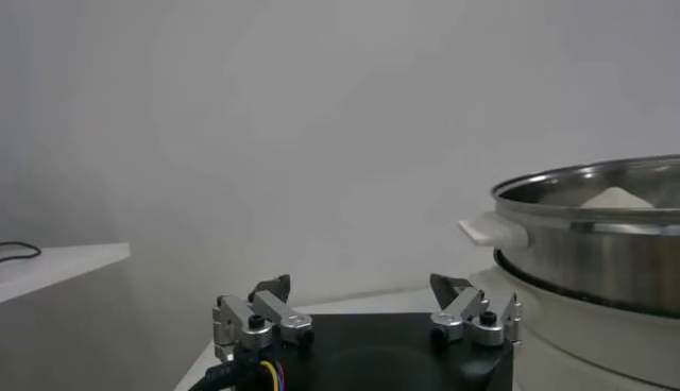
1. Relative to the steamer at (595,227), how far back does the point at (568,95) sit?
roughly 39.6cm
2. Measure the straight-line distance from the point at (545,271) to the steamer at (595,227).
roughly 6.2cm
3. I'm wondering how far the point at (176,81) is from the point at (568,95).
roughly 74.3cm
4. is the point at (176,81) closer than 30cm to the camera
Write 1 for yes and 0 for no.
0
5. Which one is more in the foreground, the point at (559,192) or the point at (70,67)?
the point at (559,192)
6. At what distance from the camera does the point at (356,140) appear?
roughly 67.4cm
7. which is deeper the point at (545,271) or the point at (289,88)
the point at (289,88)
